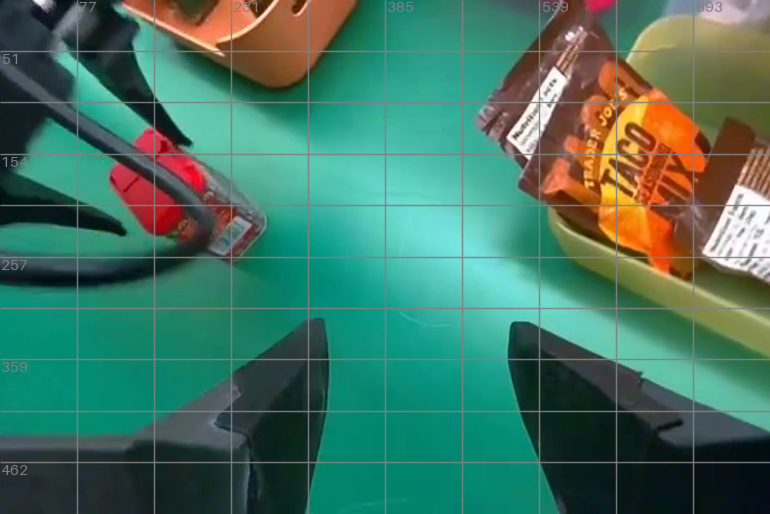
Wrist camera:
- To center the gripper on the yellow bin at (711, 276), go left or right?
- Right
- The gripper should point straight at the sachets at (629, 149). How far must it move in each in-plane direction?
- Right: 11.0 centimeters and up: 2.9 centimeters
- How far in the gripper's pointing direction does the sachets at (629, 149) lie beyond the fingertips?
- Around 13.1 centimeters
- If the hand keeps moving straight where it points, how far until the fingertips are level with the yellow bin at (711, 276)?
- Around 13.0 centimeters
